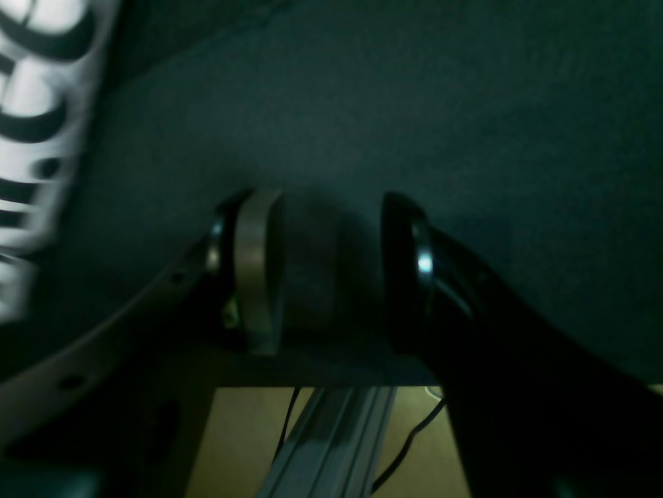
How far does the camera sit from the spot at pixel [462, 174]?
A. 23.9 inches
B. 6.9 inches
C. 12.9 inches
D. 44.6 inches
B
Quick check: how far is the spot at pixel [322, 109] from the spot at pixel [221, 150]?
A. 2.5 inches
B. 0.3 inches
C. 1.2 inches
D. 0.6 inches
A
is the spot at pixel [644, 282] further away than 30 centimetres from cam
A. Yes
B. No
B
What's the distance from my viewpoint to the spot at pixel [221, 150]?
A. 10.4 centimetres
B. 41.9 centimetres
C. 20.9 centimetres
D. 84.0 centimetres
C
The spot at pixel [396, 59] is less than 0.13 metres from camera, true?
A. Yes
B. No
B
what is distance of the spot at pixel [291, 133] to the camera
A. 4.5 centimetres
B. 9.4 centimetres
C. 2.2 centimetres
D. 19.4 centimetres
D
